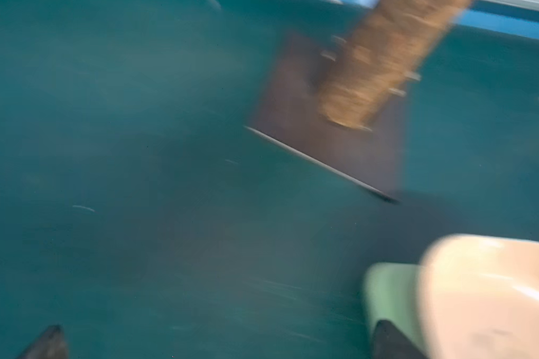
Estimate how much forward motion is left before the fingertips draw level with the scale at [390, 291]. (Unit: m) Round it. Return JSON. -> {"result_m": 0.11}
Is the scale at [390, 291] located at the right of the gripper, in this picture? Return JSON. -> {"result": true}
